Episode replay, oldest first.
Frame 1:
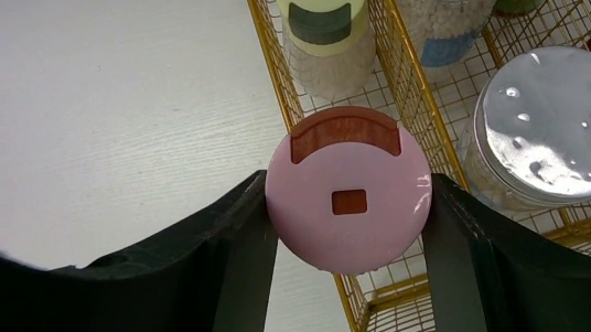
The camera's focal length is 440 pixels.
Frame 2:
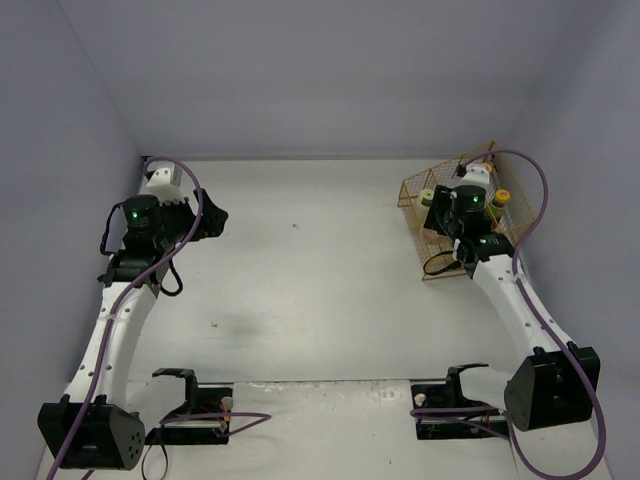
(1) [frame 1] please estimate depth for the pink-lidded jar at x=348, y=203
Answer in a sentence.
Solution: It's 4.7 in away.
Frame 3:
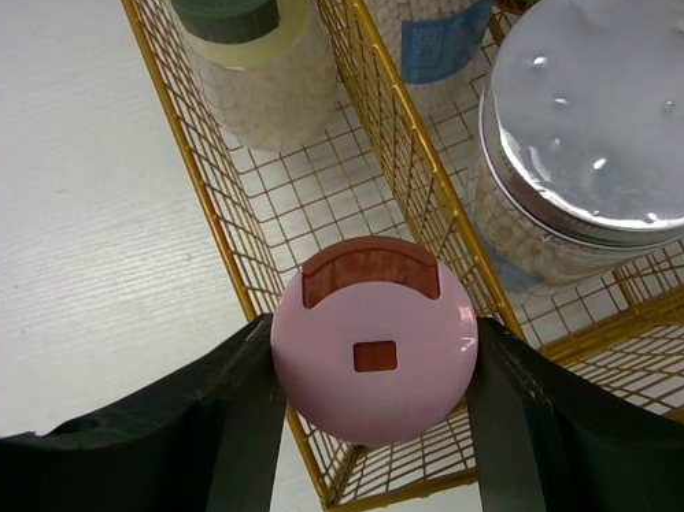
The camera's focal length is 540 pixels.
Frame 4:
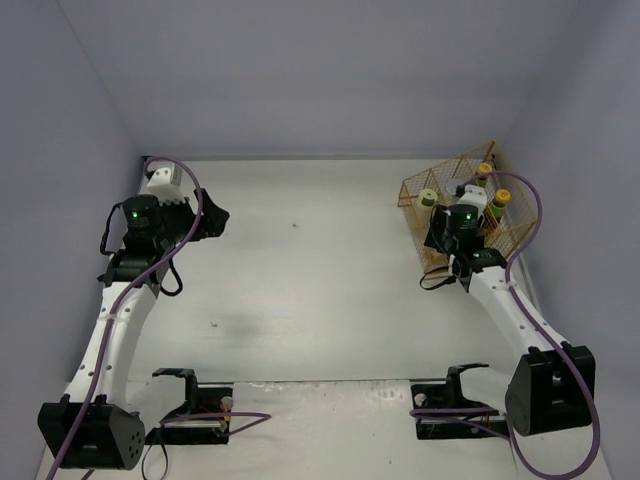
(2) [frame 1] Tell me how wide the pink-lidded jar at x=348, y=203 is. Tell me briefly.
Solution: Approximately 1.8 in.
